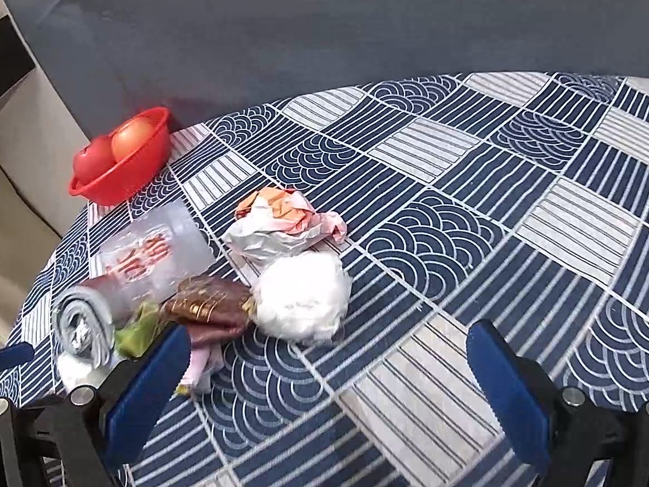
- If a laser pointer's dot moved from the roll to the white wad on a screen displaying this picture, would it travel left or right?
- right
- If this photo were rotated 90 degrees clockwise, would the roll be above or below the white wad?
- above
